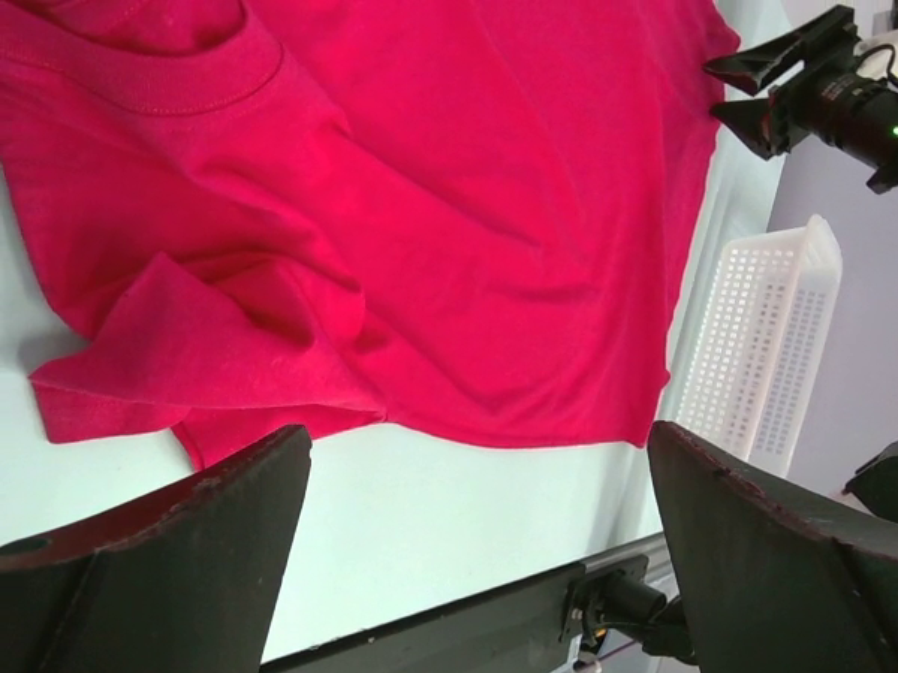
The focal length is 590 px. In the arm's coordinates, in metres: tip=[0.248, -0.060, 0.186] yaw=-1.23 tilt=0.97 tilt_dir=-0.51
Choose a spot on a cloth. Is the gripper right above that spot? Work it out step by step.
Cloth: at (327, 216)
Spot straight below the gripper: (238, 344)
Offset right in the picture ≈ 0.074 m
Offset up in the picture ≈ 0.045 m
Picture right, in the arm's axes = (cos(yaw), sin(yaw)) = (cos(-1.23), sin(-1.23)) = (0.334, -0.942)
Picture up, in the arm's axes = (-sin(yaw), cos(yaw)) = (0.942, 0.334)
Move = offset right * picture right + offset up * picture up = 0.074 * (0.334, -0.942) + 0.045 * (0.942, 0.334) = (0.067, -0.055) m
New position = tip + move = (0.248, -0.060) + (0.067, -0.055) = (0.315, -0.115) m
Length of the move = sqrt(0.067^2 + (-0.055)^2) = 0.087 m
Lined up (within 0.02 m)? 0.087 >= 0.02, so no
